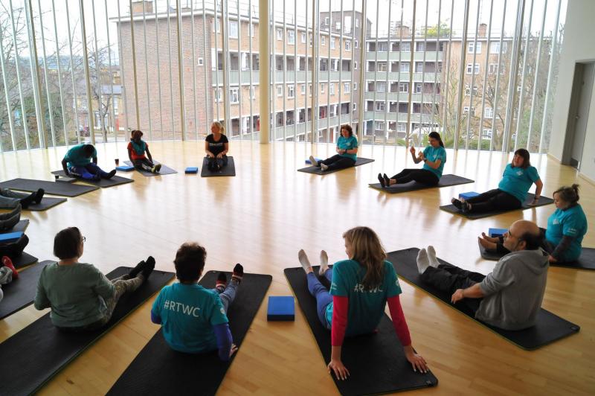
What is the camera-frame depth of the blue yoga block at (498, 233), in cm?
425.8
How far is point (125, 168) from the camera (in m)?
7.168
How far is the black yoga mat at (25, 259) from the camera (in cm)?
368.4
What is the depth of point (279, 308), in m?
2.898
